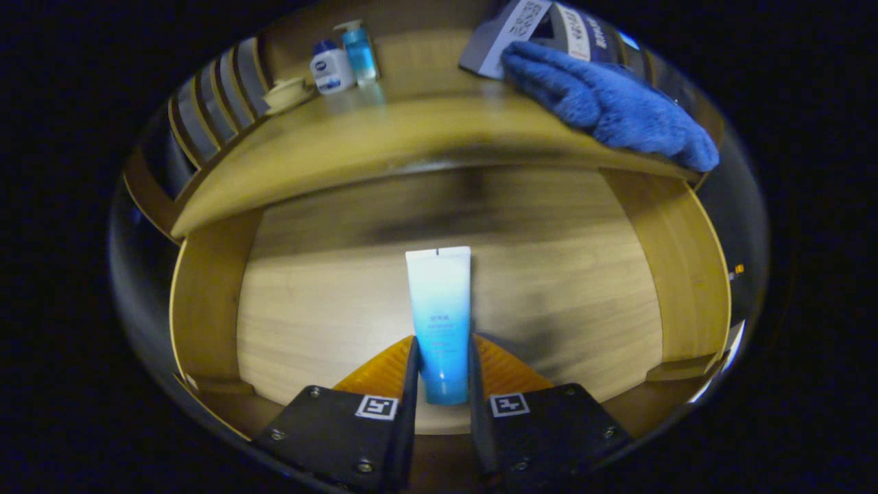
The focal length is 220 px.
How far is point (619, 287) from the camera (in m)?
0.16
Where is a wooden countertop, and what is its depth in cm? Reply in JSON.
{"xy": [411, 138], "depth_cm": 10.5}
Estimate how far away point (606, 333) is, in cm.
14.5
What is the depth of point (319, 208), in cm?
22.5
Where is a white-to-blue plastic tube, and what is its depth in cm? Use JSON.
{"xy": [440, 316], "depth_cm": 12.7}
